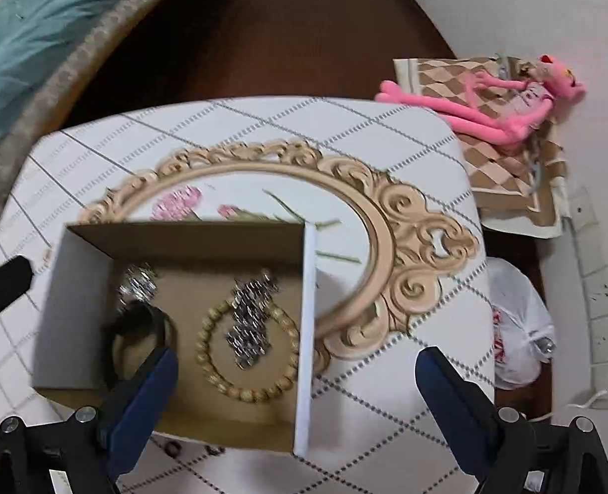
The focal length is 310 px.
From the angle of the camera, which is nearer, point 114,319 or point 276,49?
point 114,319

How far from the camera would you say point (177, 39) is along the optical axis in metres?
1.169

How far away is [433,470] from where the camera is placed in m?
0.165

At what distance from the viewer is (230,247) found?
19.7 cm

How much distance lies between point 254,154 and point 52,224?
0.785ft

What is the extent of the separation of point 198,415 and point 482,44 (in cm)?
117.5

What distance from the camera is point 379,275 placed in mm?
224

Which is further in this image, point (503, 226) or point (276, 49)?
point (276, 49)

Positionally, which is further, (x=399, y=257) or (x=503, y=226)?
(x=503, y=226)

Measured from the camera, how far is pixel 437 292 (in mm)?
217

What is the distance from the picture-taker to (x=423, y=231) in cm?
23.7

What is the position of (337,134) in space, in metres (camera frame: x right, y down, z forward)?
(0.032, -0.107, 0.279)

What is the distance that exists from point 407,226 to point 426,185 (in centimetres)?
4.8

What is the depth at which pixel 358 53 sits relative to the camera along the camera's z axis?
1061 mm

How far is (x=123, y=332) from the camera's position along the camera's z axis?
20.0 centimetres

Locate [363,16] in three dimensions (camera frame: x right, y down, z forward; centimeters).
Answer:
(30.4, -116.9, 121.3)

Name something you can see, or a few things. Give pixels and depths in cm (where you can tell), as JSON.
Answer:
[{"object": "silver chain", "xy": [251, 324]}, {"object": "open cardboard box", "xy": [306, 324], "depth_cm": 14.2}, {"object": "patterned table", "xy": [398, 399], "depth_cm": 18.9}, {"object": "white plastic bag", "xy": [520, 324], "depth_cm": 46.0}, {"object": "power strip", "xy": [597, 304]}, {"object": "black watch", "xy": [139, 329], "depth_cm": 20.9}]

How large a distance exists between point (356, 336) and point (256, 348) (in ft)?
0.231
